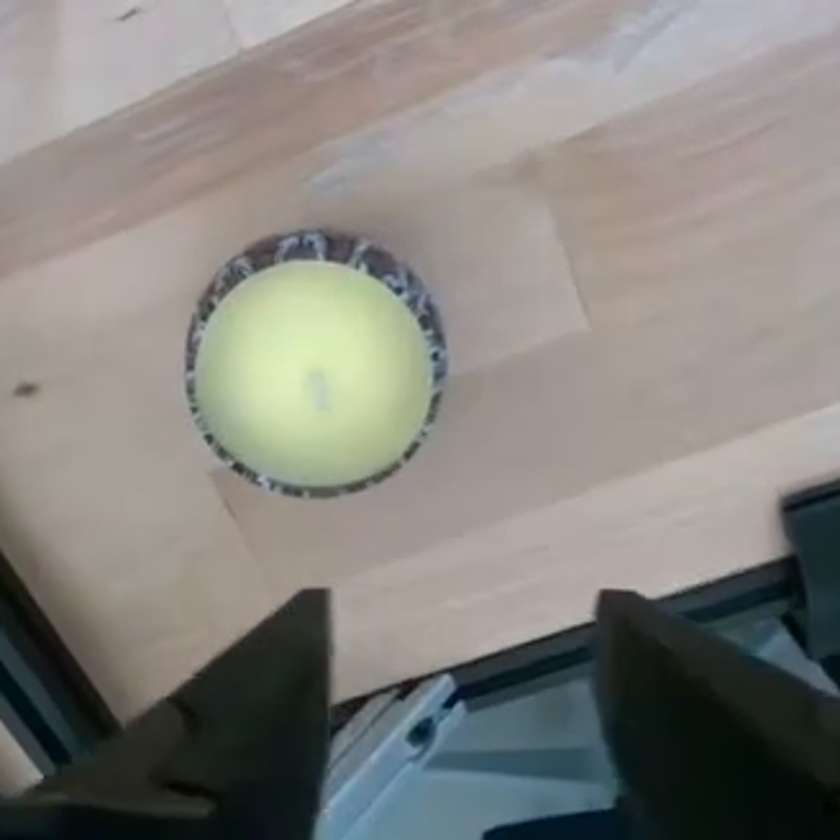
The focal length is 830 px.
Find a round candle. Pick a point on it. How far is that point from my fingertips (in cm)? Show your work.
Where the fingertips would meet: at (454, 614), depth ≈ 11.0 cm
Round candle: at (311, 362), depth ≈ 18.6 cm
Ahead = object depth − fingertip depth = 18.6 − 11.0 = 7.6 cm
Right of the fingertips ≈ -2.5 cm
Down from the fingertips ≈ -4.3 cm
Straight-line distance = √(ahead² + right² + down²) = √(7.6² + (-2.5)² + (-4.3)²) = 9.1 cm
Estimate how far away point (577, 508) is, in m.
0.24
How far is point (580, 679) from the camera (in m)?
0.28
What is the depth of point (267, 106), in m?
0.20
